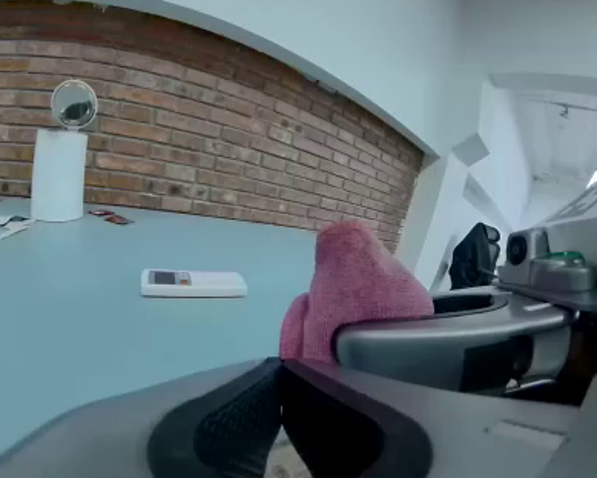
Query: is the camera less than 3000 millimetres away from the spot at pixel (441, 223)
Yes or no?
Result: yes
Query: How far away from the viewer does the spot at pixel (424, 235) sit?
Result: 1511 millimetres
Query: Which sits closer to the camera, the spot at pixel (404, 108) or the spot at pixel (180, 146), in this frame?
Result: the spot at pixel (180, 146)
Query: The spot at pixel (293, 117) is how far from the camera?
Result: 912 millimetres
Query: So how far away from us is the spot at pixel (164, 298) in this picture?
Result: 279 millimetres
